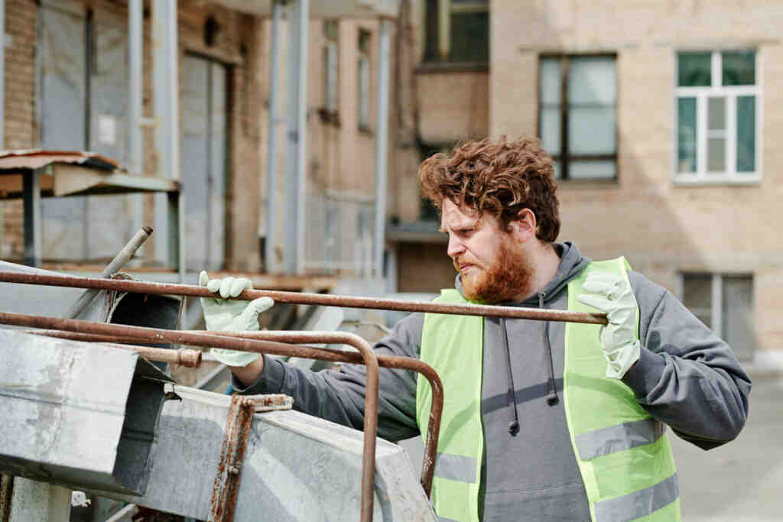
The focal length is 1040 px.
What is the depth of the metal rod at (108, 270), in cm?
257.6
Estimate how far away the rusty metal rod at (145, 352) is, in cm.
206.6
